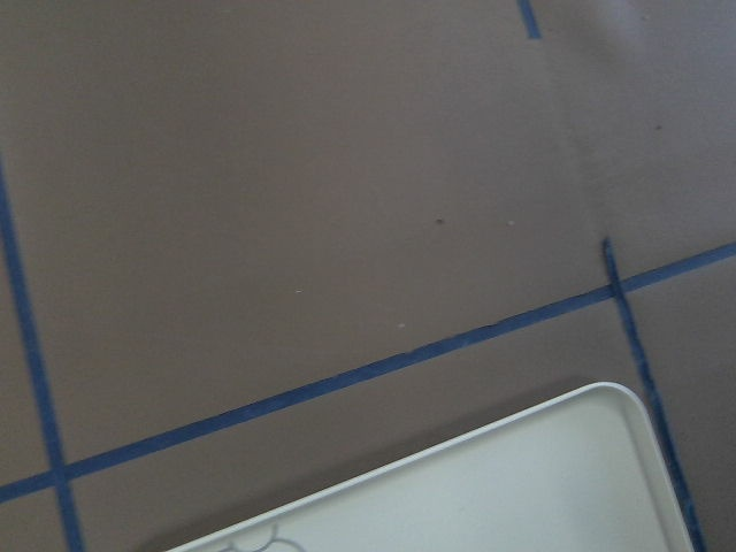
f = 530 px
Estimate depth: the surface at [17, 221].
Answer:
36 cm.
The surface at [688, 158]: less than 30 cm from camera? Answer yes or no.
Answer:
No.
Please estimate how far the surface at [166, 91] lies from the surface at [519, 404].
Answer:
34 cm.
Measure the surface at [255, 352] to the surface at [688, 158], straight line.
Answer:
37 cm.
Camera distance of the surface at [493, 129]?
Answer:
41 cm.
